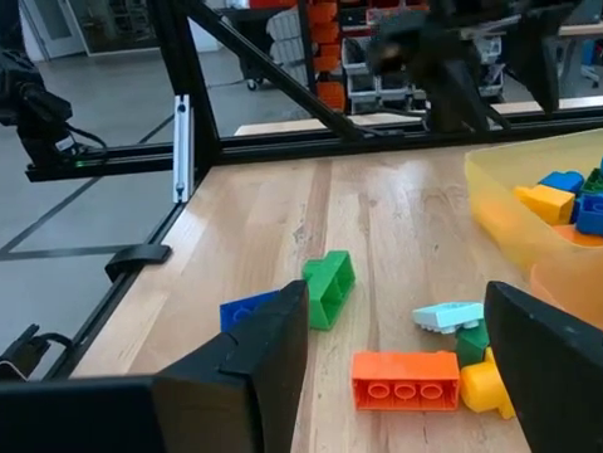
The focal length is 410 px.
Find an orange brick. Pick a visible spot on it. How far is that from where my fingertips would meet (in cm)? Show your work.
Where the fingertips would meet: at (402, 297), depth ≈ 10.9 cm
Orange brick: at (406, 379), depth ≈ 23.7 cm
Forward = object depth − fingertip depth = 23.7 − 10.9 = 12.8 cm
Right of the fingertips ≈ 1.5 cm
Down from the fingertips ≈ 7.0 cm
Distance = √(forward² + right² + down²) = √(12.8² + 1.5² + 7.0²) = 14.7 cm
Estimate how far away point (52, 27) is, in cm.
465.3
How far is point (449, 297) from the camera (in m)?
0.336
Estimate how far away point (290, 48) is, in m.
2.443
